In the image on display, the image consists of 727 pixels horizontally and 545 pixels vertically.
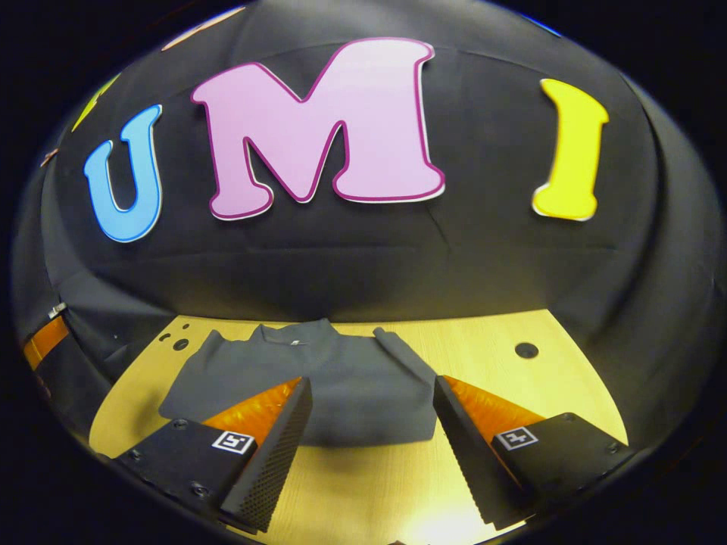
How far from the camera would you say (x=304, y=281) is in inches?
18.05

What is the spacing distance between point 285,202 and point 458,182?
0.256m

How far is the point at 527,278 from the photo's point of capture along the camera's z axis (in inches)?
16.74

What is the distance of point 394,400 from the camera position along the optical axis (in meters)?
0.325

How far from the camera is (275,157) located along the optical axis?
0.930 ft

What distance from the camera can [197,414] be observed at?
0.864 ft

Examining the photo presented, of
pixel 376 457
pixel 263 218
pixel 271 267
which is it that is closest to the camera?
pixel 376 457

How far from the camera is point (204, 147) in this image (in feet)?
0.853

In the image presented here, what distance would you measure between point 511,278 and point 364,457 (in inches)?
17.79

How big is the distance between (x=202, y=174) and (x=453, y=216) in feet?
1.329

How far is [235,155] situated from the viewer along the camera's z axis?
275 millimetres

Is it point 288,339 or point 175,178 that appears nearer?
point 175,178

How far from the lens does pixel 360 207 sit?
343 mm

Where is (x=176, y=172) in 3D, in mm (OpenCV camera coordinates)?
(-313, -192, 282)

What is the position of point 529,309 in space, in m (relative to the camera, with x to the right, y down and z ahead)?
(0.413, 0.103, 0.494)

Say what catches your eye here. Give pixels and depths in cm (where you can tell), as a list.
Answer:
- wooden table (364, 484)
- dark grey garment (319, 378): 39.8 cm

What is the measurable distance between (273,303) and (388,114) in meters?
0.474

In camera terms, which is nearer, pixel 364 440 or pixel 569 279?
pixel 364 440
